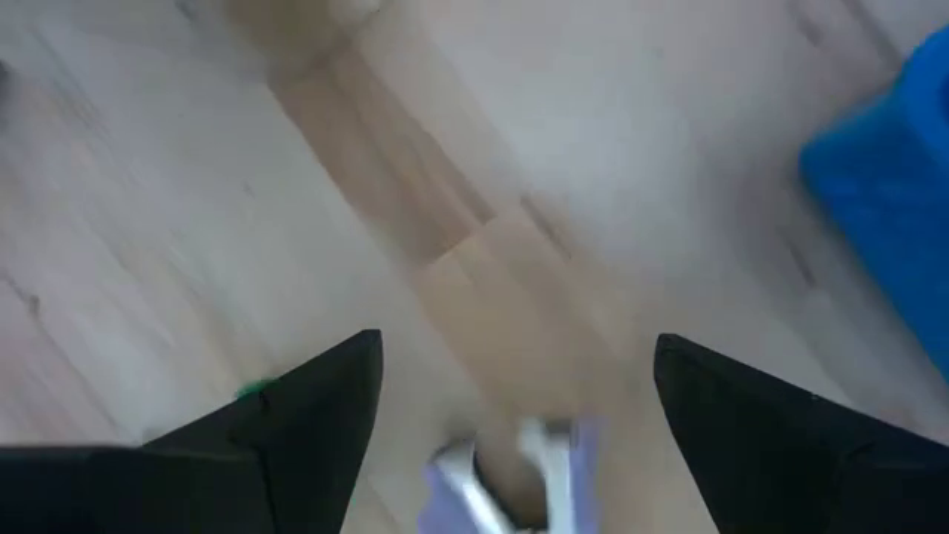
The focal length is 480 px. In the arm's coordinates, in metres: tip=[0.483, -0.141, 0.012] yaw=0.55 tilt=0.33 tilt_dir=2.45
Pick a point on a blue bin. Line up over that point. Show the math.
Blue bin: at (875, 163)
Spot straight below the gripper: (523, 336)
Error right in the picture ≈ 0.059 m
Error up in the picture ≈ 0.038 m
Picture right, in the arm's axes = (cos(yaw), sin(yaw)) = (cos(0.55), sin(0.55)) = (0.853, 0.523)
Picture up, in the arm's axes = (-sin(yaw), cos(yaw)) = (-0.523, 0.853)
Move = error right × picture right + error up × picture up = 0.059 × (0.853, 0.523) + 0.038 × (-0.523, 0.853) = (0.030, 0.063) m
Target = tip + move = (0.483, -0.141) + (0.030, 0.063) = (0.513, -0.078) m
Length of the move = √(0.030² + 0.063²) = 0.070 m
Lined up to begin with (within 0.02 m)? 0.070 ≥ 0.02, so no
